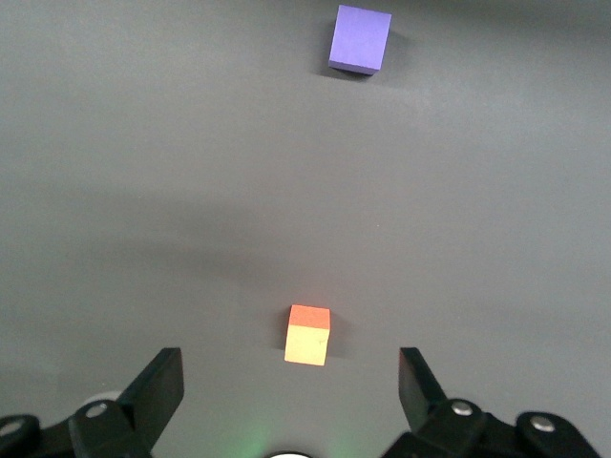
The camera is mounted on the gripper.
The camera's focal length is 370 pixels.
The purple block at 360,39 — depth?
0.424 m
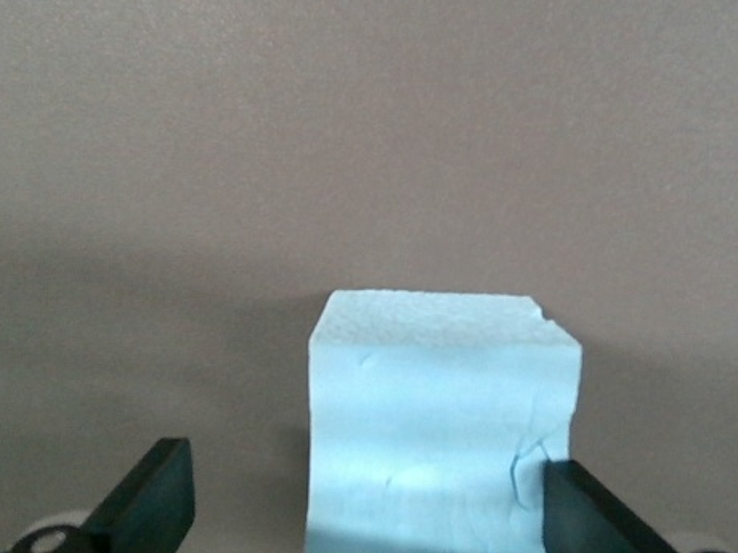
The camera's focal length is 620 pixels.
Pixel 100,15 — depth?
0.181 m
